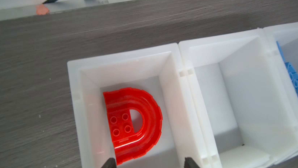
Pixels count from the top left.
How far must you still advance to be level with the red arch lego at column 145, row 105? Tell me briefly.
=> Around 9.8 cm forward.
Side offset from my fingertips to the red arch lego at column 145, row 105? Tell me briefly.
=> About 0.3 cm to the left, I think.
